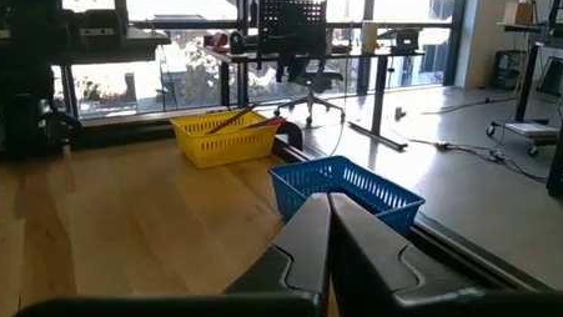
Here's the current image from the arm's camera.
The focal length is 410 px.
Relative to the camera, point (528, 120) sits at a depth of 3.58 m.
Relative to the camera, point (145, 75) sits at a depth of 3.53 m.
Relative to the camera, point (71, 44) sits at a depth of 0.54 m.
